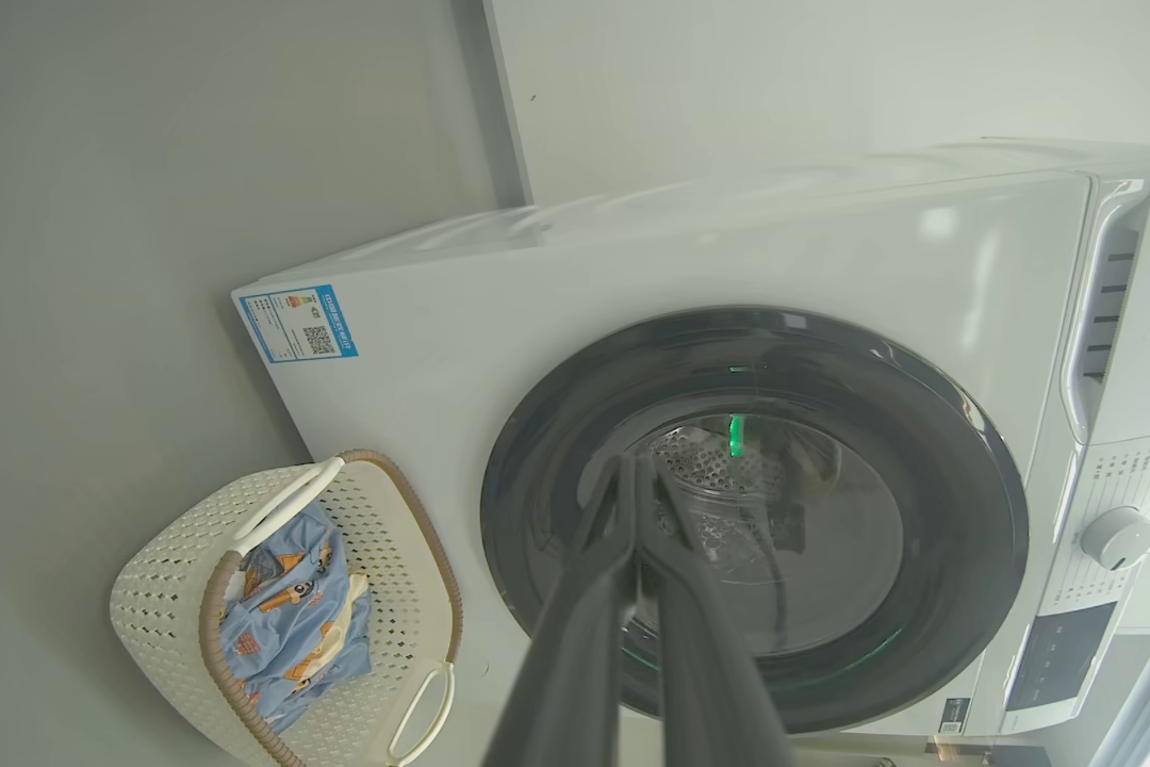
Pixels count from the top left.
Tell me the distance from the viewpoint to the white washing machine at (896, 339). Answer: Somewhere near 37.6 cm.
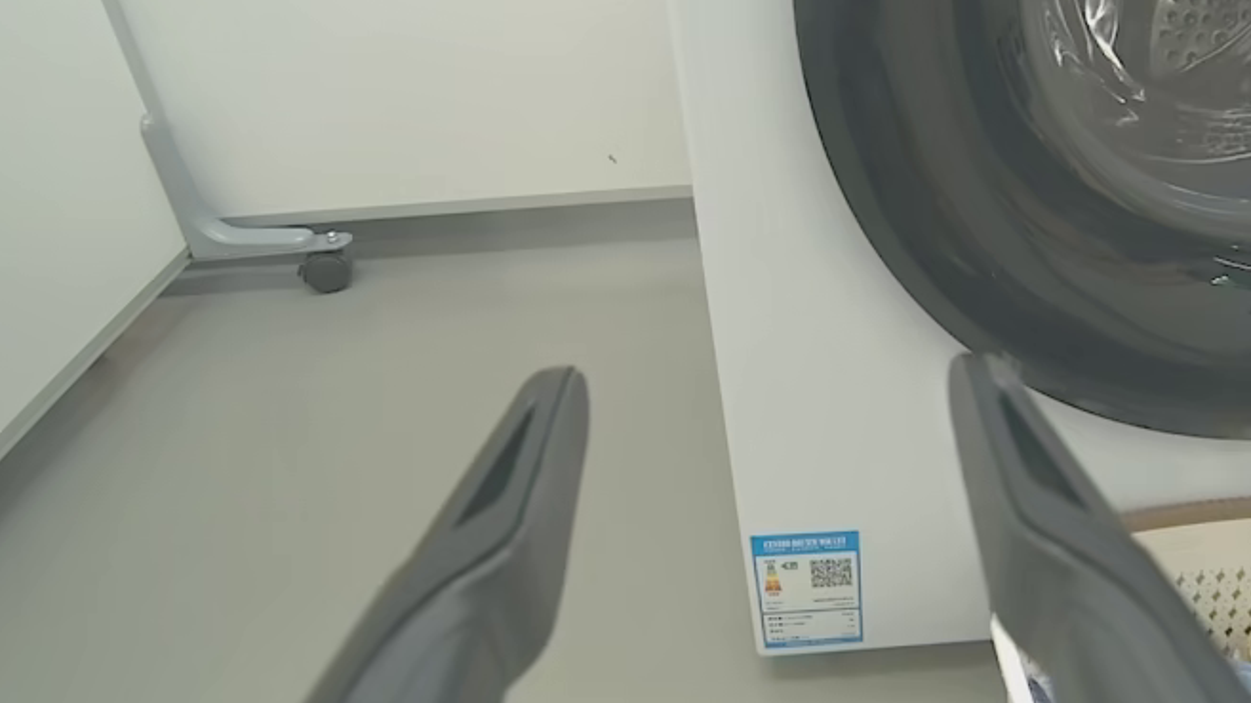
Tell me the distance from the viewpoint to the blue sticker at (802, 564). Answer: Somewhere near 56.3 cm.
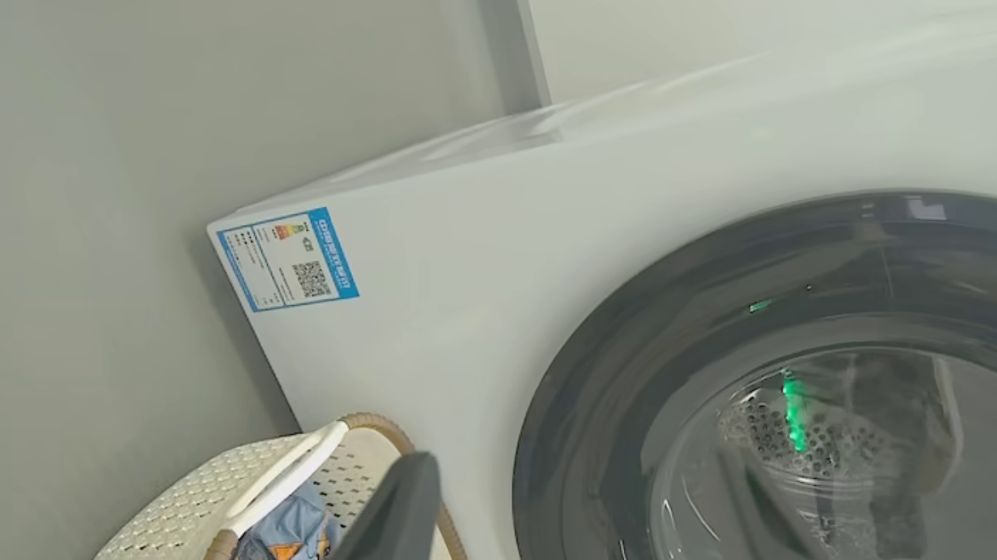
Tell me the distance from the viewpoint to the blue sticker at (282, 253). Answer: Somewhere near 50.2 cm.
